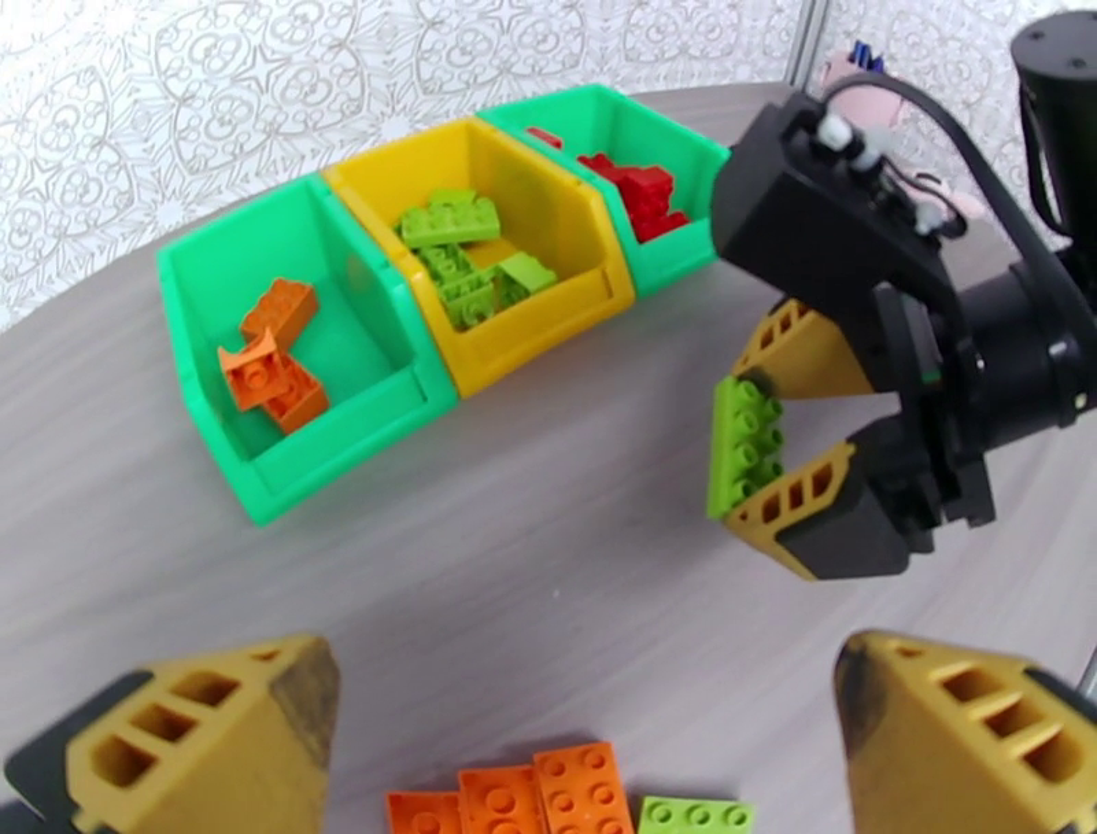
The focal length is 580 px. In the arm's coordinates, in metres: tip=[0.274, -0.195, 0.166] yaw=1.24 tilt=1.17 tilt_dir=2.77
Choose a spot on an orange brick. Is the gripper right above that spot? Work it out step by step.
Orange brick: pixel (580, 789)
Going straight down, the gripper lands at: (547, 744)
Offset right in the picture ≈ 0.013 m
Offset up in the picture ≈ -0.021 m
Picture right, in the arm's axes = (cos(yaw), sin(yaw)) = (cos(1.24), sin(1.24)) = (0.325, 0.946)
Picture up, in the arm's axes = (-sin(yaw), cos(yaw)) = (-0.946, 0.325)
Move = offset right × picture right + offset up × picture up = 0.013 × (0.325, 0.946) + (-0.021) × (-0.946, 0.325) = (0.024, 0.005) m
Target = tip + move = (0.274, -0.195) + (0.024, 0.005) = (0.298, -0.190) m
Distance to move = √(0.024² + 0.005²) = 0.025 m
Lined up (within 0.02 m)? 0.025 ≥ 0.02, so no
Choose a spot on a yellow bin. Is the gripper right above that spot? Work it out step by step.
Yellow bin: pixel (554, 218)
Going straight down, the gripper lands at: (547, 744)
Offset right in the picture ≈ -0.004 m
Offset up in the picture ≈ 0.282 m
Picture right, in the arm's axes = (cos(yaw), sin(yaw)) = (cos(1.24), sin(1.24)) = (0.325, 0.946)
Picture up, in the arm's axes = (-sin(yaw), cos(yaw)) = (-0.946, 0.325)
Move = offset right × picture right + offset up × picture up = -0.004 × (0.325, 0.946) + 0.282 × (-0.946, 0.325) = (-0.268, 0.088) m
Target = tip + move = (0.274, -0.195) + (-0.268, 0.088) = (0.006, -0.107) m
Distance to move = √((-0.268)² + 0.088²) = 0.282 m
Lined up (within 0.02 m)? 0.282 ≥ 0.02, so no
